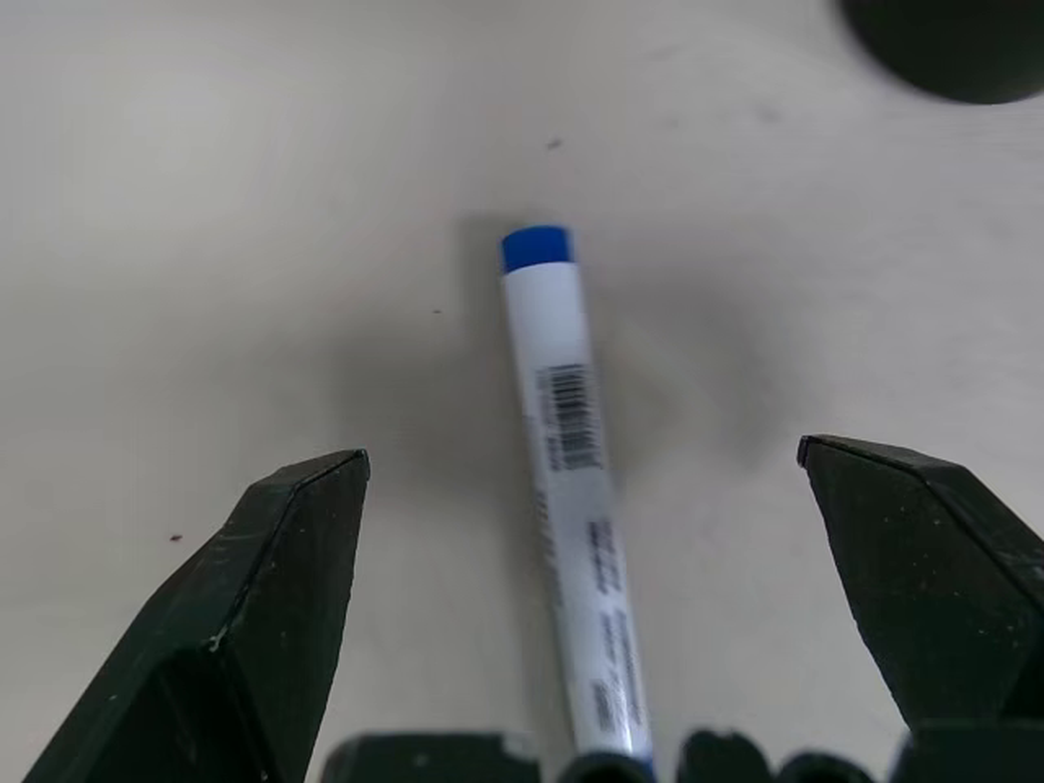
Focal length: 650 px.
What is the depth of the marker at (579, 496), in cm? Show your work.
True size ≈ 1.5 cm
Edges: (536, 503), (612, 491)
Apparent size = √((612 − 536)² + (503 − 491)²) = 77 px
Depth = focal length × true size / apparent size = 650 × 1.5 / 77 = 12.7 cm
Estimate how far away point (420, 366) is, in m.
0.138
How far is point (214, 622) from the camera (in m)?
0.060
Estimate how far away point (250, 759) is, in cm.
6.3
